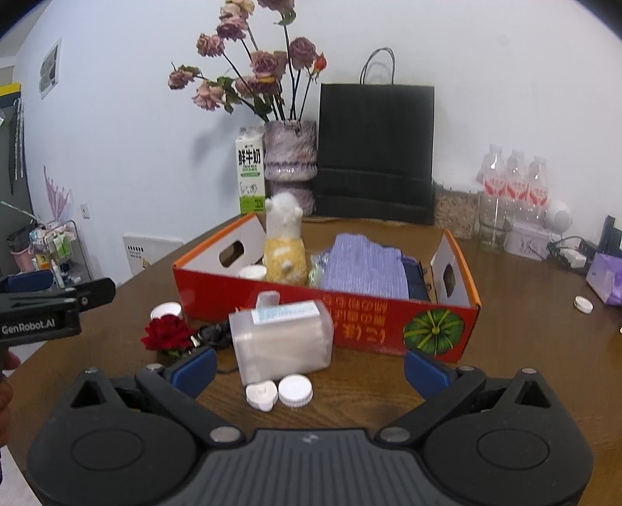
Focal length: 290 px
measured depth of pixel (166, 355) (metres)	0.282
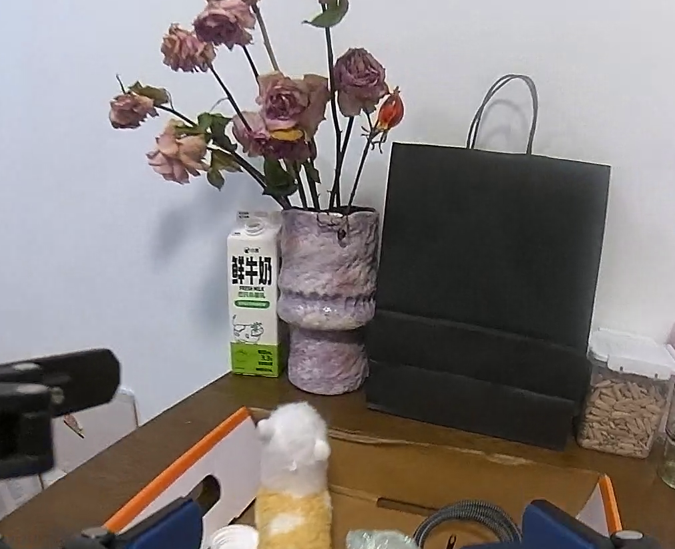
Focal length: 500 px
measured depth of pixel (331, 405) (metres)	0.623
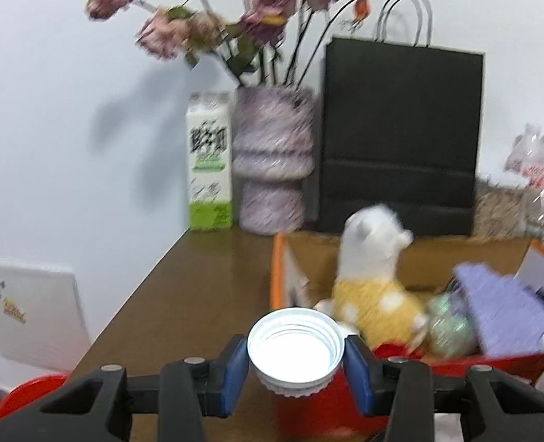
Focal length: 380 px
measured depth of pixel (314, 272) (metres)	0.437
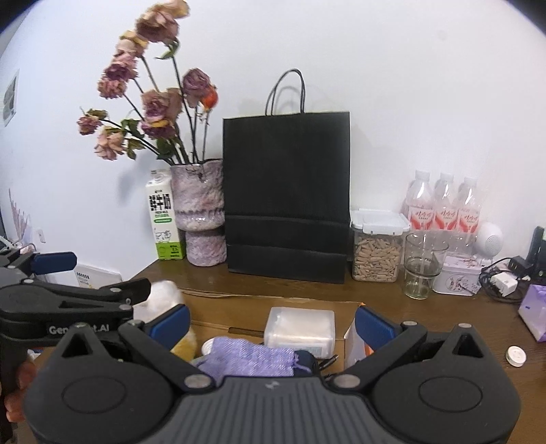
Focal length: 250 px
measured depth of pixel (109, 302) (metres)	0.125
